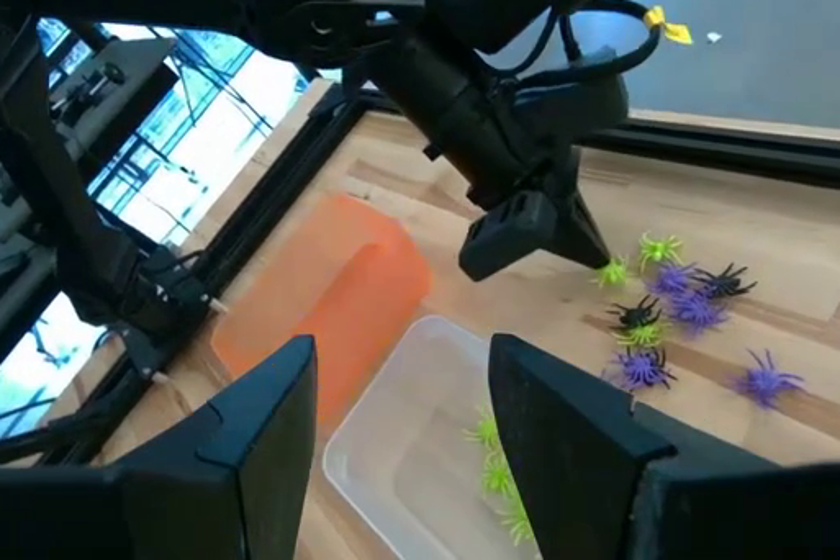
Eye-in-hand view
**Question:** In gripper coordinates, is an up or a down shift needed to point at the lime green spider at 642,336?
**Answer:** down

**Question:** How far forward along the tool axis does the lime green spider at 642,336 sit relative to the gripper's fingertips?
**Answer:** 20.0 centimeters

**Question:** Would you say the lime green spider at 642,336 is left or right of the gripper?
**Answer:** right

